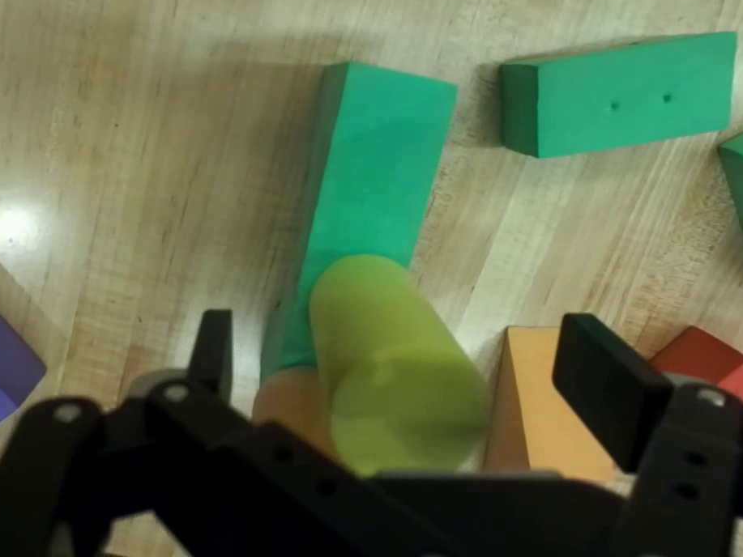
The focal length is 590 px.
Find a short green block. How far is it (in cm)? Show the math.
Location: (638, 91)
Endpoints: (613, 49), (628, 146)
Apparent size = sqrt((628 - 613)^2 + (146 - 49)^2) = 98 px
Actual size ≈ 3.8 cm
Depth = focal length * actual size / apparent size = 590 * 3.8 / 98 = 22.9 cm
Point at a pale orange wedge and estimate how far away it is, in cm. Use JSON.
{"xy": [540, 412], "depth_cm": 27.8}
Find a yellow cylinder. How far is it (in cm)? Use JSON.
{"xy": [399, 379], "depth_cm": 14.2}
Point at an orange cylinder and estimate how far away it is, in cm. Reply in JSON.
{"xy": [292, 401], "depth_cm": 19.3}
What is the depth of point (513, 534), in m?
0.083
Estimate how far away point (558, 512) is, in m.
0.087
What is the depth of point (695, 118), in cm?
23.3
